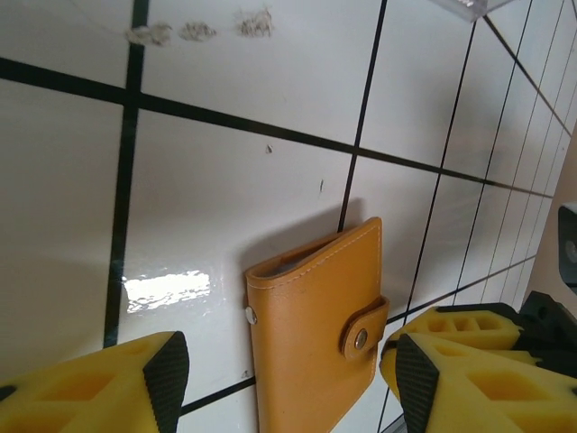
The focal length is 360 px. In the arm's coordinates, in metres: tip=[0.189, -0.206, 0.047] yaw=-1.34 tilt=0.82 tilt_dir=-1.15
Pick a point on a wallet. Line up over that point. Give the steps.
Wallet: at (317, 308)
Spot straight below the gripper: (207, 295)
Error right in the image ≈ 0.039 m
Error up in the image ≈ -0.016 m
Image right, in the arm's axes = (cos(yaw), sin(yaw)) = (cos(-1.34), sin(-1.34)) = (0.229, -0.973)
Image up, in the arm's axes = (-sin(yaw), cos(yaw)) = (0.973, 0.229)
Move = error right × image right + error up × image up = 0.039 × (0.229, -0.973) + (-0.016) × (0.973, 0.229) = (-0.007, -0.042) m
Target = tip + move = (0.189, -0.206) + (-0.007, -0.042) = (0.182, -0.248) m
Length of the move = √((-0.007)² + (-0.042)²) = 0.043 m
Lined up already (within 0.02 m)? 0.043 ≥ 0.02, so no
